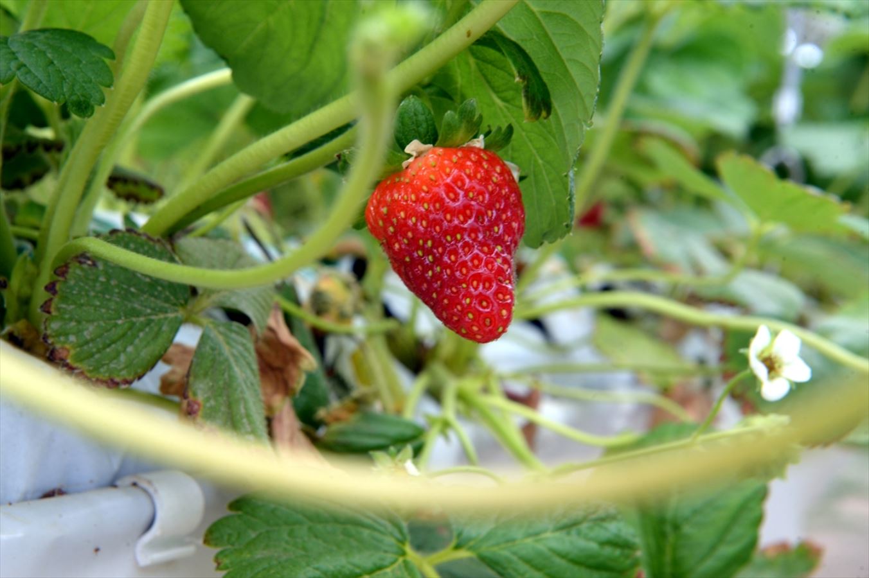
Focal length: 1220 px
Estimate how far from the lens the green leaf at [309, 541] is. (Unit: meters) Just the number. 0.303
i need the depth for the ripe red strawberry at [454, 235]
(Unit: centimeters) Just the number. 27.2
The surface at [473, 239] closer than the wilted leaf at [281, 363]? yes
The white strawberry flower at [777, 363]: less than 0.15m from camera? no
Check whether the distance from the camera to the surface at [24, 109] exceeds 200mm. yes
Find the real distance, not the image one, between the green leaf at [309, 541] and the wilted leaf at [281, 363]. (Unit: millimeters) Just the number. 56
